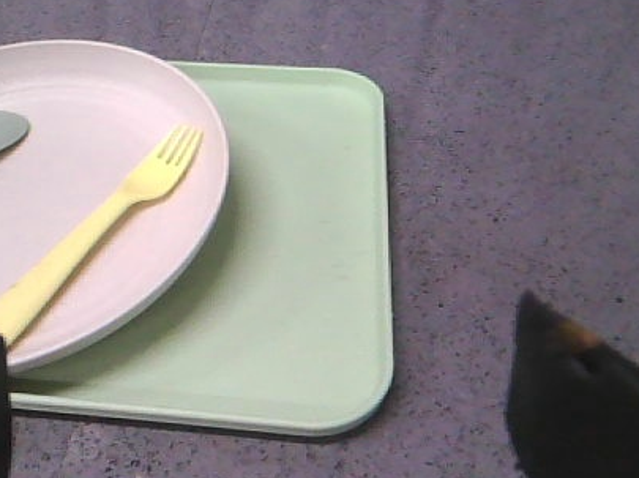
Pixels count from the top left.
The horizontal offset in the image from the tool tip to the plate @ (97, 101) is 9 centimeters to the left.
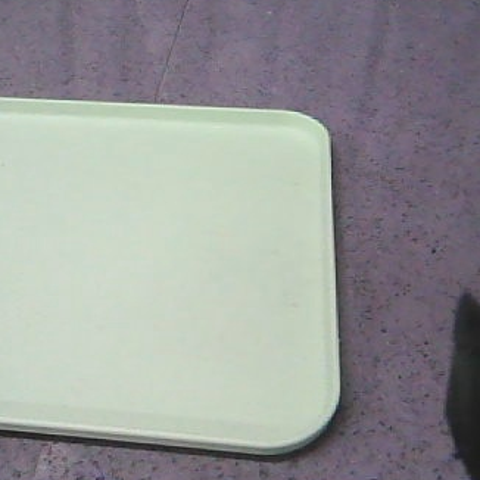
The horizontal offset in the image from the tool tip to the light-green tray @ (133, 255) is 4 centimeters to the left.
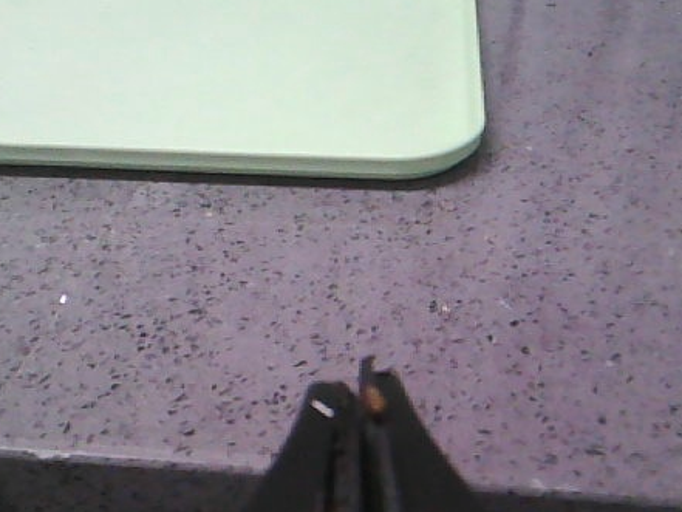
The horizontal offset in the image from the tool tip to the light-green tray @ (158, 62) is 10 centimeters to the left.
